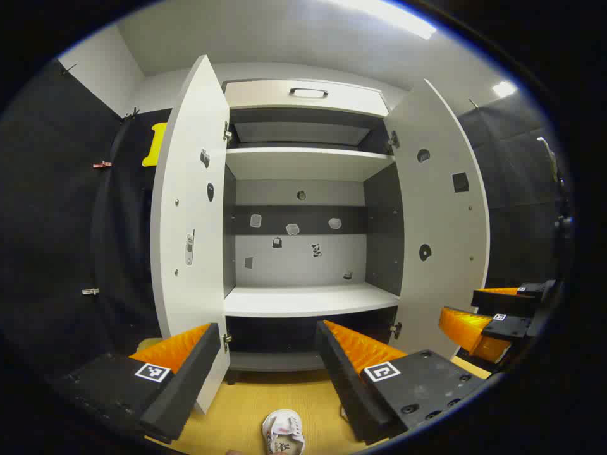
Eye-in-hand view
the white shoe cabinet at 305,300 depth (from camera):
20.4 inches
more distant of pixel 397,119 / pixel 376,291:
pixel 376,291
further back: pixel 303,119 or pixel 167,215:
pixel 303,119
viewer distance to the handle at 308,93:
19.8 inches
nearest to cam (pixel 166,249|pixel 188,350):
pixel 188,350
